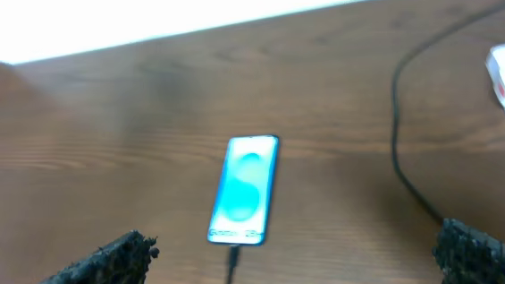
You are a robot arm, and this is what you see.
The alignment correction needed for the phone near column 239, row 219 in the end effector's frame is 2.3 in left and 6.5 in down.
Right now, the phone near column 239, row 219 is 11.3 in from the gripper tips.
